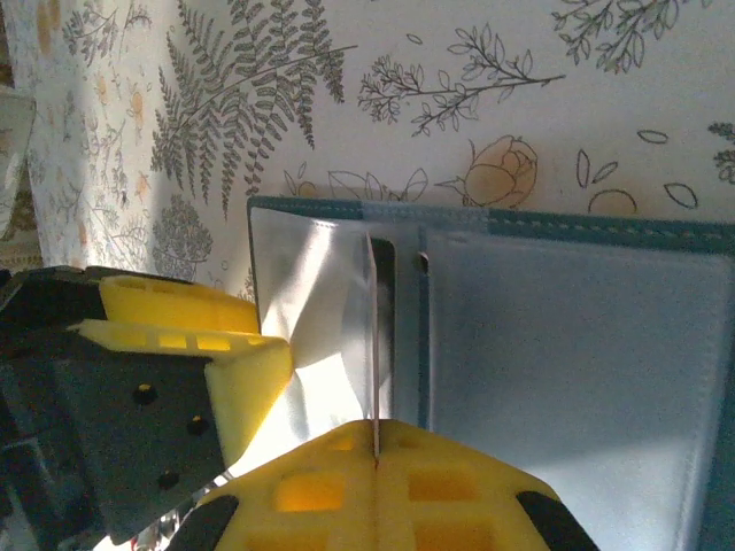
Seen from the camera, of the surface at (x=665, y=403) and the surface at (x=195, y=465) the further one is the surface at (x=195, y=465).
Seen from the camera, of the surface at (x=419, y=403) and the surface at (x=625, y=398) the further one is the surface at (x=419, y=403).
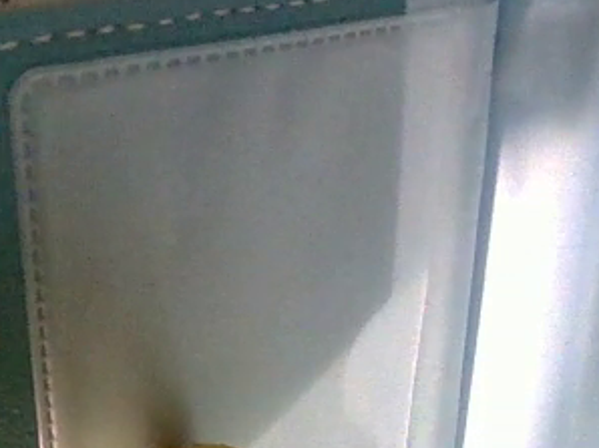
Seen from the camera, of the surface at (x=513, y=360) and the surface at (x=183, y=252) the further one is the surface at (x=513, y=360).
